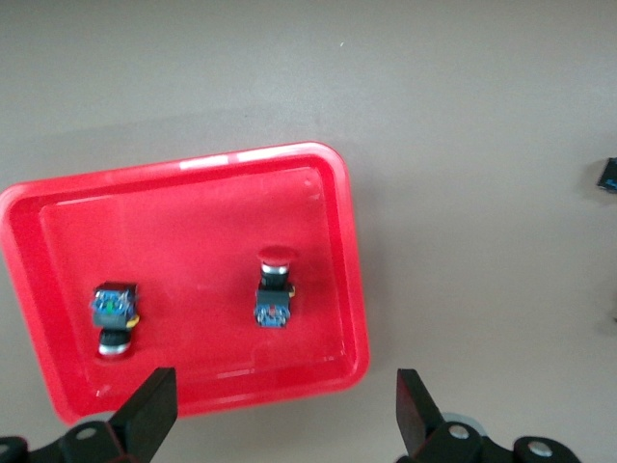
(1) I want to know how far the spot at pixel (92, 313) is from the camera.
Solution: 0.392 metres.
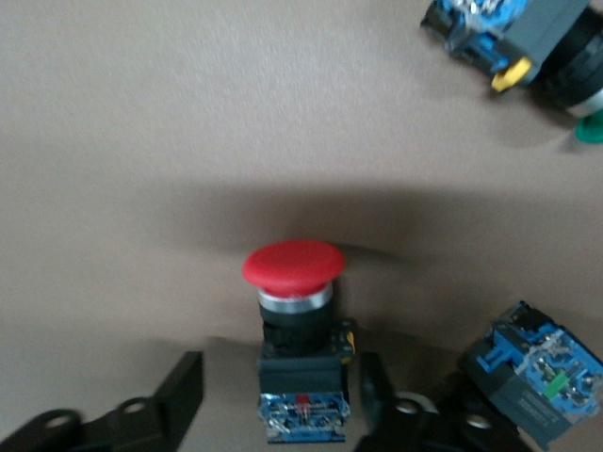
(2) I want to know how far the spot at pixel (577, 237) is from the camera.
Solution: 0.153 metres.
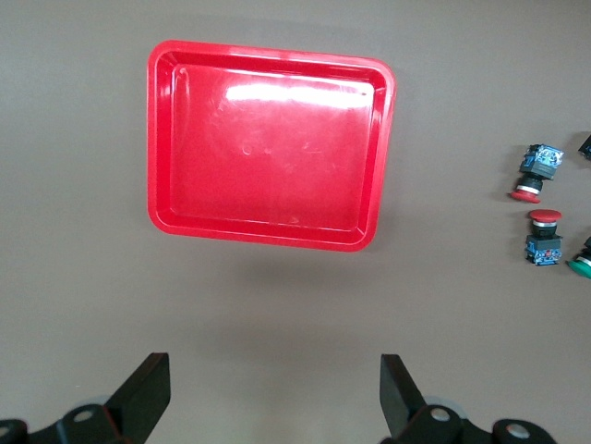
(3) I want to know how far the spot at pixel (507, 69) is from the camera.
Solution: 0.486 metres.
